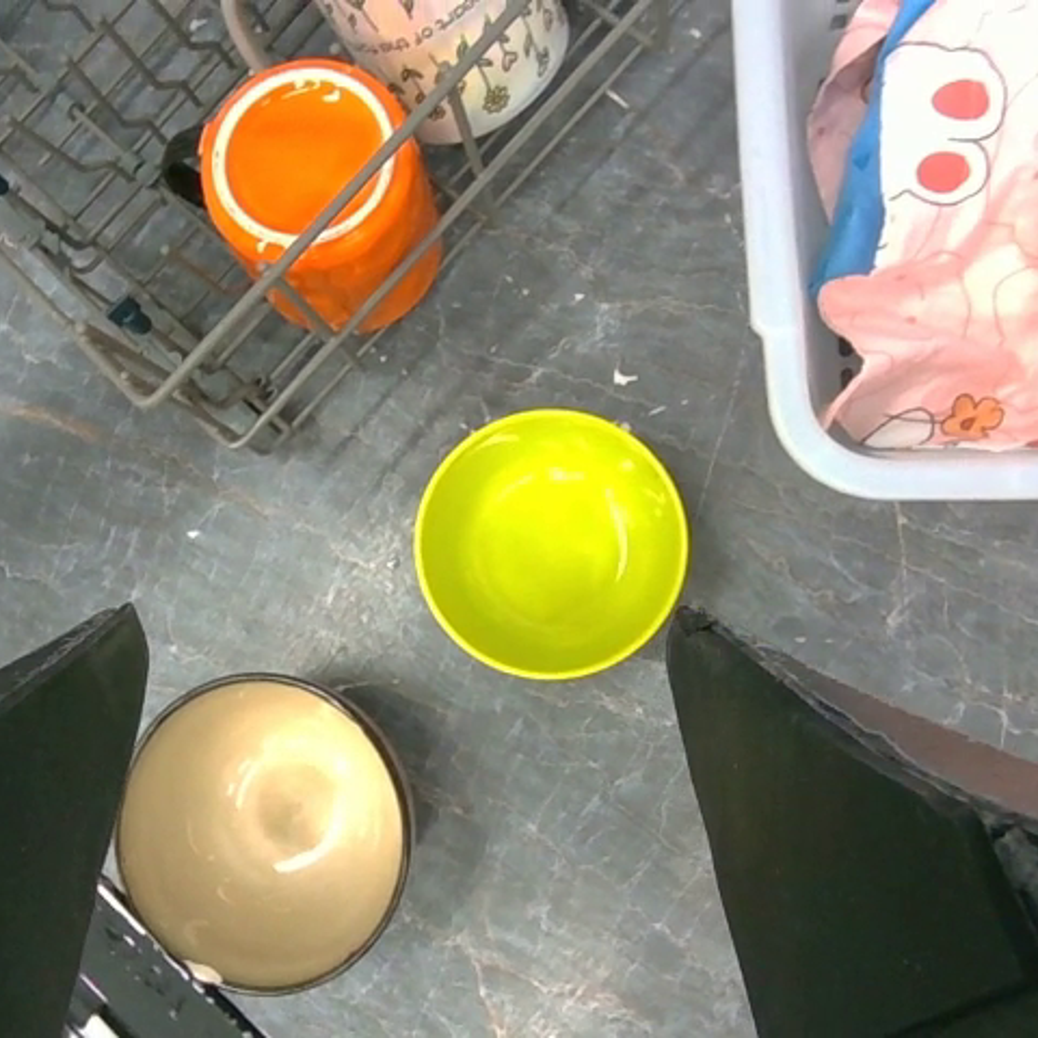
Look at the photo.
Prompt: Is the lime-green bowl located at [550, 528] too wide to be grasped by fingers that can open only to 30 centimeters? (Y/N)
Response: N.

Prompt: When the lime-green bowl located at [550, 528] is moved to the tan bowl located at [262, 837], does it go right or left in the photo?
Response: left

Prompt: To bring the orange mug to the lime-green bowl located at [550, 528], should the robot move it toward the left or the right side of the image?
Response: right

